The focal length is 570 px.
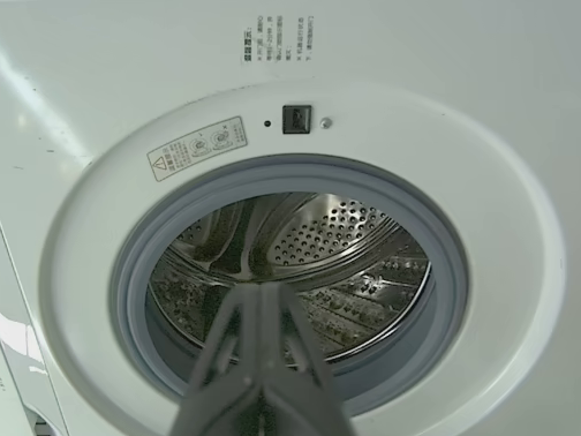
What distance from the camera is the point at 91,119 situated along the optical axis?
41.3 centimetres

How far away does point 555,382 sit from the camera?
0.598 meters

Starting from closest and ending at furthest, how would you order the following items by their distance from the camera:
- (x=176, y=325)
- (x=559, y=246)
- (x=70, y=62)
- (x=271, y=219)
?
(x=70, y=62) < (x=559, y=246) < (x=176, y=325) < (x=271, y=219)

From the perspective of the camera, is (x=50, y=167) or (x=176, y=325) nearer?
(x=50, y=167)

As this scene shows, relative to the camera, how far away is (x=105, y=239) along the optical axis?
486 millimetres

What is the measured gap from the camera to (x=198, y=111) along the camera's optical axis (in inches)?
16.80

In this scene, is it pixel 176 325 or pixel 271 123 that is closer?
pixel 271 123

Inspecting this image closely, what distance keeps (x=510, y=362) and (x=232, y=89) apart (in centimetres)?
40.6

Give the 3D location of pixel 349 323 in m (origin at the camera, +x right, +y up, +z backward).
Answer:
(0.069, -0.127, -0.694)

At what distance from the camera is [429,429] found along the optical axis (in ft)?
2.139

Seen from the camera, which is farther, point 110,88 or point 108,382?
point 108,382

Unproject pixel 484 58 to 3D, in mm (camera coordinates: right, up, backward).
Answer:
(131, 110, -412)

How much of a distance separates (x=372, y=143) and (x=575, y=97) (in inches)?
5.77

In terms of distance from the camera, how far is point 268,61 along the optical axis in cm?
39.7

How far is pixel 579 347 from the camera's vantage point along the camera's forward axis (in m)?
0.574

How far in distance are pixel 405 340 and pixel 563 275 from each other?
0.172 meters

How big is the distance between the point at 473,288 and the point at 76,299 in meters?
0.372

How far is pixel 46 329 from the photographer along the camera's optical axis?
520mm

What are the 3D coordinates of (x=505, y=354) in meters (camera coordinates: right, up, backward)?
(0.218, -0.139, -0.590)

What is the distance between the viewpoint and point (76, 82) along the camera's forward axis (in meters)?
0.398

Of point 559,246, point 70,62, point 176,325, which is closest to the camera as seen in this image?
point 70,62

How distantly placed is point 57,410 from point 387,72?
472 millimetres

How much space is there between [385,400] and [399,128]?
0.325 meters
